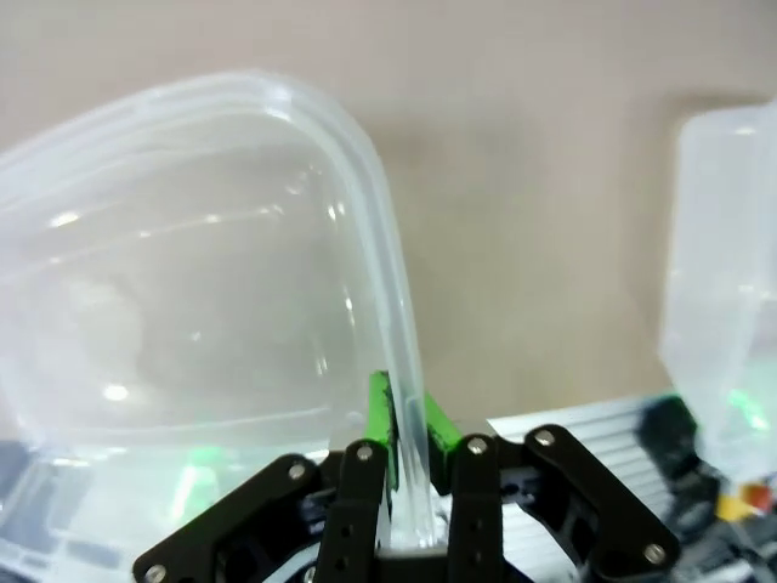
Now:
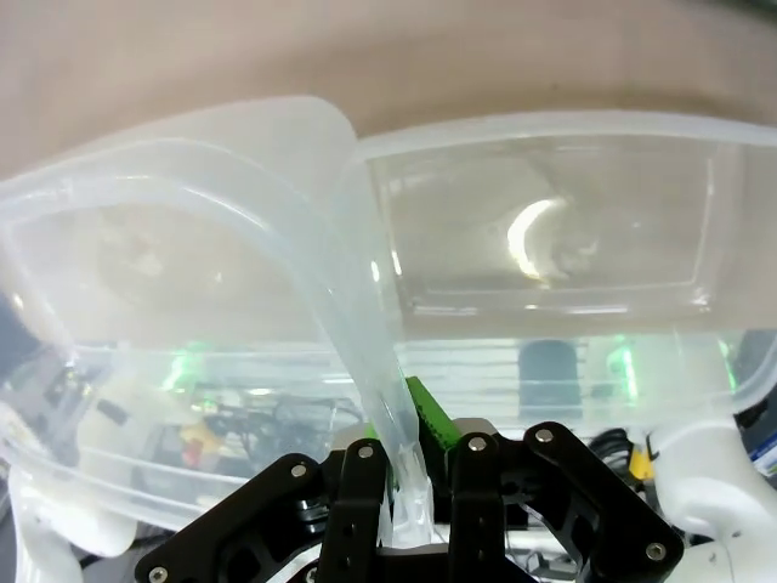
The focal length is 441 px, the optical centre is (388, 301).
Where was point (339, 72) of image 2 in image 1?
[659, 36]
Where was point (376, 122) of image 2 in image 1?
[687, 102]
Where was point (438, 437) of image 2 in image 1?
on the gripper
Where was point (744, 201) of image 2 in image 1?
out of view
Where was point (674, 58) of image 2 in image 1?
out of view
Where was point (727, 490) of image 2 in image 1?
out of view
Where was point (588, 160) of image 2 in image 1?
out of view
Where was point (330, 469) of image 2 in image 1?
on the gripper
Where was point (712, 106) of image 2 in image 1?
out of view
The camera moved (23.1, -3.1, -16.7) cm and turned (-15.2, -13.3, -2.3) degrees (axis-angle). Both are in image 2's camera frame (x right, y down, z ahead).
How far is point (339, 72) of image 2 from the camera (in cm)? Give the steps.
In image 1: (659, 36)
Lens distortion: too large to triangulate
Depth: about 26.7 cm
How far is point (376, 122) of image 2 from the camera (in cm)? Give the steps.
In image 1: (687, 102)
Lens distortion: too large to triangulate
Depth: about 28.5 cm
